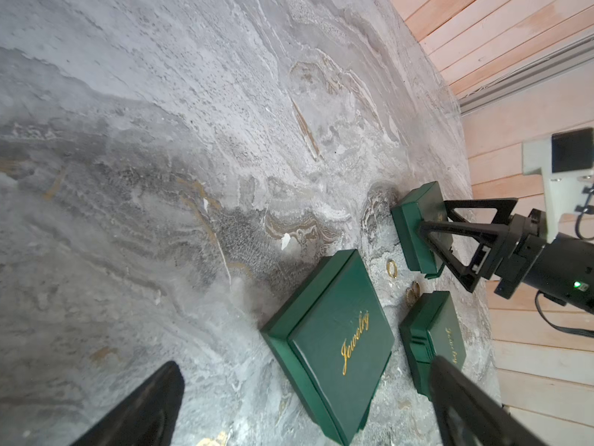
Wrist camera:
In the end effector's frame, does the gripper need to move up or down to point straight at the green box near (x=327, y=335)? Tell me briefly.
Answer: It's down.
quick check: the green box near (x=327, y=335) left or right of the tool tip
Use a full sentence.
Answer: Compared with the jaws, the green box near (x=327, y=335) is off to the right.
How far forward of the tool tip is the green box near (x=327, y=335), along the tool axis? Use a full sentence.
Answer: The approach depth from the fingertips to the green box near (x=327, y=335) is about 1.8 inches.
